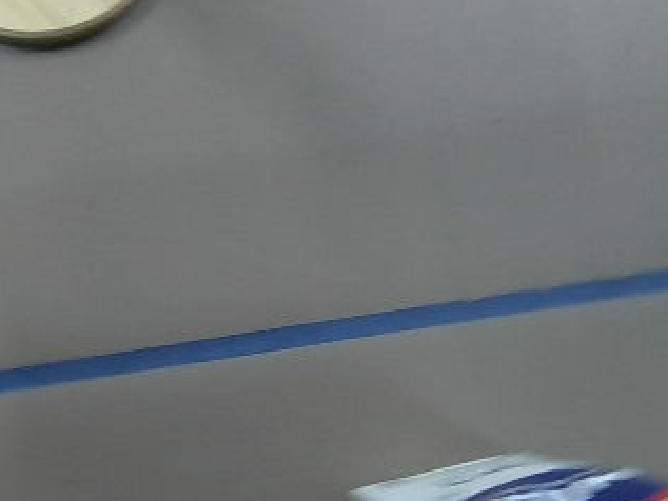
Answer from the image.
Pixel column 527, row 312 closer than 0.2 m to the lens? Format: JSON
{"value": false}
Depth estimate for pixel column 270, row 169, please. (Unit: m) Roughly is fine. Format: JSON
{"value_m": 0.43}
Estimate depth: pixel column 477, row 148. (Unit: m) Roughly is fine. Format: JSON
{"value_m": 0.45}
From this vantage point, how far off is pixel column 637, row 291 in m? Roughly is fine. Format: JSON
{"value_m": 0.45}
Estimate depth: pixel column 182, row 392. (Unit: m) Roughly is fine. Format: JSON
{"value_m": 0.42}
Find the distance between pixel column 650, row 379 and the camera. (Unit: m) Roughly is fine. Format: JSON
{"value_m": 0.45}
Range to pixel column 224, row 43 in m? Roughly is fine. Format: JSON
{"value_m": 0.44}
